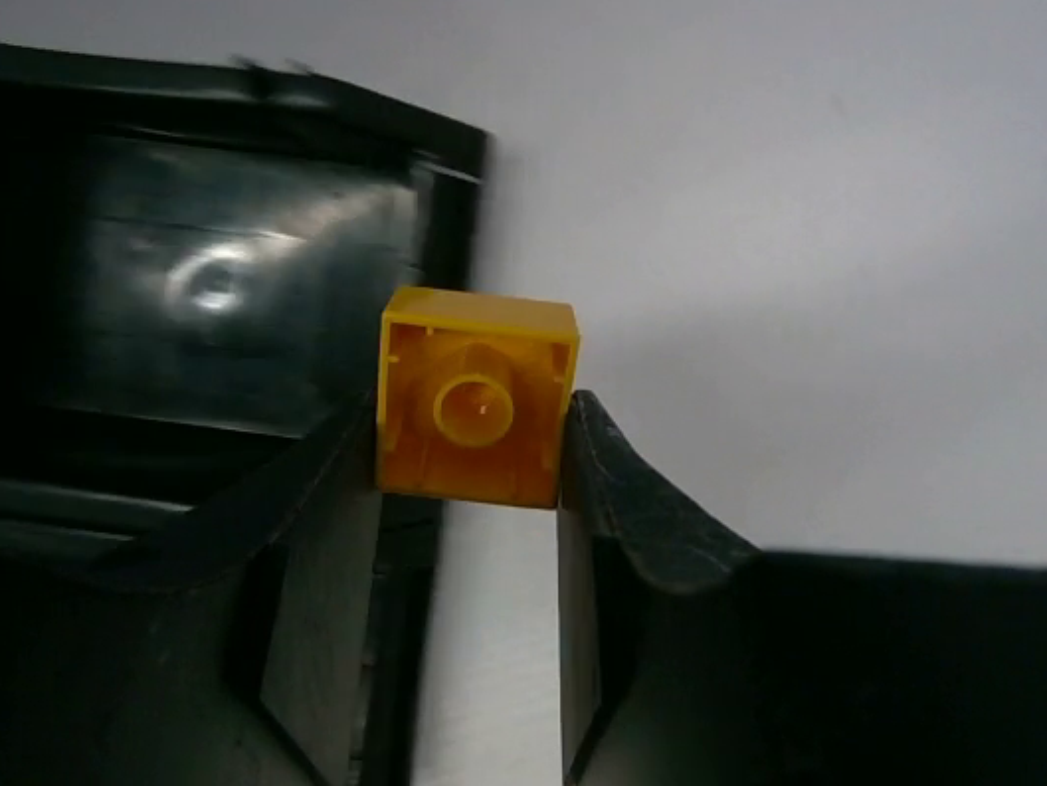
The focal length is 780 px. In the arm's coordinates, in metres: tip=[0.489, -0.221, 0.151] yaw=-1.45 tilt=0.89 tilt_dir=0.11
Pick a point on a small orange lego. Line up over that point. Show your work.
Small orange lego: pixel (477, 398)
Where the gripper would land: (460, 410)
Gap right in the image ≈ 0.004 m
Gap up in the image ≈ 0.005 m
Image right, in the arm's axes = (cos(yaw), sin(yaw)) = (cos(-1.45), sin(-1.45)) = (0.121, -0.993)
Image up, in the arm's axes = (-sin(yaw), cos(yaw)) = (0.993, 0.121)
Move = gap right × image right + gap up × image up = 0.004 × (0.121, -0.993) + 0.005 × (0.993, 0.121) = (0.005, -0.003) m
Goal = tip + move = (0.489, -0.221) + (0.005, -0.003) = (0.494, -0.224) m
Length of the move = √(0.005² + (-0.003)²) = 0.006 m
Already lined up (within 0.02 m)? 0.006 < 0.02, so yes
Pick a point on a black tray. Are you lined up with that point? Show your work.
Black tray: pixel (448, 137)
Where the gripper would land: (460, 410)
Gap right in the image ≈ -0.005 m
Gap up in the image ≈ 0.071 m
Image right, in the arm's axes = (cos(yaw), sin(yaw)) = (cos(-1.45), sin(-1.45)) = (0.121, -0.993)
Image up, in the arm's axes = (-sin(yaw), cos(yaw)) = (0.993, 0.121)
Move = gap right × image right + gap up × image up = -0.005 × (0.121, -0.993) + 0.071 × (0.993, 0.121) = (0.070, 0.014) m
Goal = tip + move = (0.489, -0.221) + (0.070, 0.014) = (0.559, -0.207) m
Length of the move = √(0.070² + 0.014²) = 0.071 m
Lined up (within 0.02 m)? 0.071 ≥ 0.02, so no
